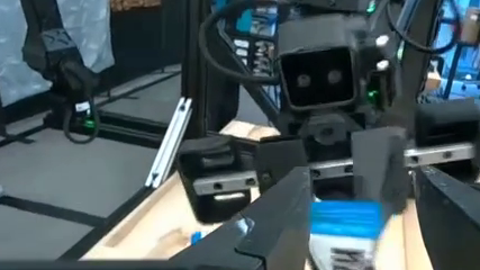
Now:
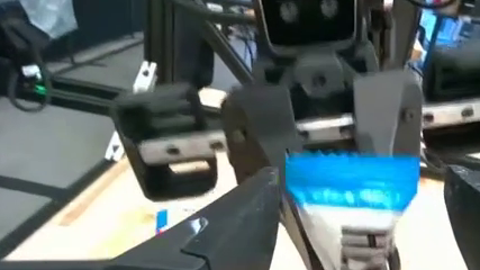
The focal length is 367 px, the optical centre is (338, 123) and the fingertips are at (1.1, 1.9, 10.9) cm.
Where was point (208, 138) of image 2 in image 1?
[244, 177]
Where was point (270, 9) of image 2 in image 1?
[290, 80]
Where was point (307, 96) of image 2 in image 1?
[318, 143]
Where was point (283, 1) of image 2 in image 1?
[300, 74]
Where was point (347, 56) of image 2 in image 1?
[350, 111]
